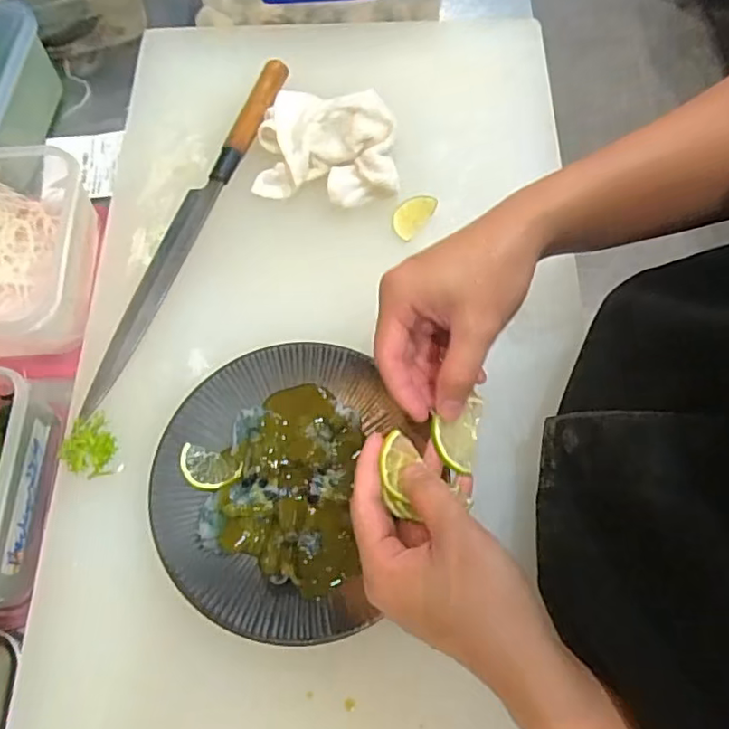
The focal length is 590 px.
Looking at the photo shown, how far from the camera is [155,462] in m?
0.404

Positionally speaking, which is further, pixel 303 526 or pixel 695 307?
pixel 303 526

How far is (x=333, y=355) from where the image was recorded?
432mm

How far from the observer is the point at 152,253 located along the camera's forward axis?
0.491 meters

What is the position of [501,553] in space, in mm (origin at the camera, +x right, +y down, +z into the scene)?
(67, 93, 288)

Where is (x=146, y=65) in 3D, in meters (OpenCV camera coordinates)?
(-0.209, -0.286, 0.560)

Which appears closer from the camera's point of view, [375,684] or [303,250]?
[375,684]

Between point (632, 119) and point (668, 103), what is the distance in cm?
9.9

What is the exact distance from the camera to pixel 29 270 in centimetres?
51.3

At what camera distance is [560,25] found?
1793 millimetres

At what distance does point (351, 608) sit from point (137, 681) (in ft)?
0.476

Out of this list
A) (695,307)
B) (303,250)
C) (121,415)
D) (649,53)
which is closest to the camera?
(695,307)

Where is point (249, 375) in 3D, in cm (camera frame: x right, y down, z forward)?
(-8.4, 0.8, 42.9)

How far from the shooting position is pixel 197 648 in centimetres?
38.0

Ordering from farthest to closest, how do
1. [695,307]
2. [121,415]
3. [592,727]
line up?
[121,415], [695,307], [592,727]

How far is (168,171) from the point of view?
518mm

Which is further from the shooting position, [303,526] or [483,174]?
[483,174]

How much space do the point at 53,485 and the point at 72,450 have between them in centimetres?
3.3

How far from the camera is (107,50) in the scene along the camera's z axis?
0.621m

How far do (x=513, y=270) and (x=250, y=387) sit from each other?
0.207 metres

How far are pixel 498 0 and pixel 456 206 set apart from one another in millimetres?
321

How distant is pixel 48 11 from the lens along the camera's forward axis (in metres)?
0.558

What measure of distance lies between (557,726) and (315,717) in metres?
0.172
